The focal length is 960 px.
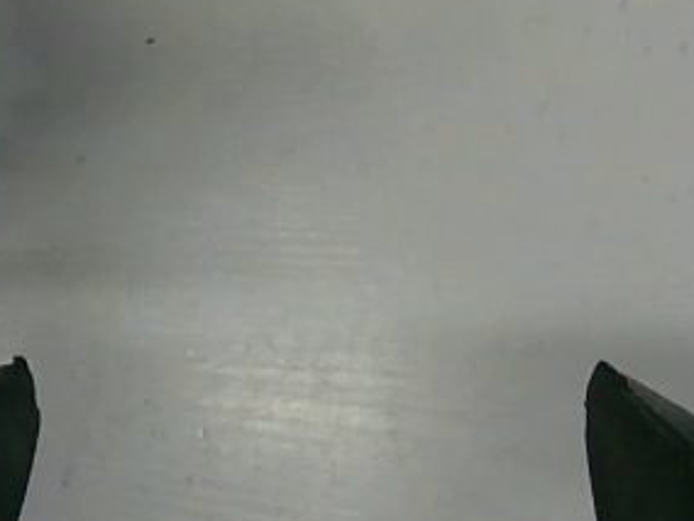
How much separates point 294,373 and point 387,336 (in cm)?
2.9

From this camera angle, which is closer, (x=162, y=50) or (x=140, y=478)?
(x=140, y=478)

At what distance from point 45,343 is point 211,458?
0.067m

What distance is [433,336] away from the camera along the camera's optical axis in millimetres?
269

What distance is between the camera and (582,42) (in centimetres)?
28.6

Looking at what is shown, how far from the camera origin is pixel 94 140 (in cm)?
31.6

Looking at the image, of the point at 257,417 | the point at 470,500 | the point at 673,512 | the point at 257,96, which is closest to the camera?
the point at 673,512

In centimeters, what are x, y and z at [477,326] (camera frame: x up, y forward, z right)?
(-1.8, 26.7, 3.6)

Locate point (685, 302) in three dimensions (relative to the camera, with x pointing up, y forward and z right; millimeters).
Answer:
(-11, 256, 90)

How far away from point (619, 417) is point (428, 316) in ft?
0.464

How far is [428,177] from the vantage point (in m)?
0.284

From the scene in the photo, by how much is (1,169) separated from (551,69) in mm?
181

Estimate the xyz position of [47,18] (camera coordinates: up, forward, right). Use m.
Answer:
(0.084, 0.337, -0.105)

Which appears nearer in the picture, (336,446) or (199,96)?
(336,446)

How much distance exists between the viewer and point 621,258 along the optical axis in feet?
0.864

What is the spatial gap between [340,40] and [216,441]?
130mm

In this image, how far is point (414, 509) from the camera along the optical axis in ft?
0.841

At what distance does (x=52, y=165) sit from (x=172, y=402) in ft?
0.306

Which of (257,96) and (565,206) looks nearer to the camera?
(565,206)

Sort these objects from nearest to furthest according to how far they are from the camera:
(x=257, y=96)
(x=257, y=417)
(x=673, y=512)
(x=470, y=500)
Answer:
(x=673, y=512)
(x=470, y=500)
(x=257, y=417)
(x=257, y=96)

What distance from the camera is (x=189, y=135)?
30.8 cm

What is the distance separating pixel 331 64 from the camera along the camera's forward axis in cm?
30.4

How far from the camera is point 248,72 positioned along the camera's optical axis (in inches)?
12.21
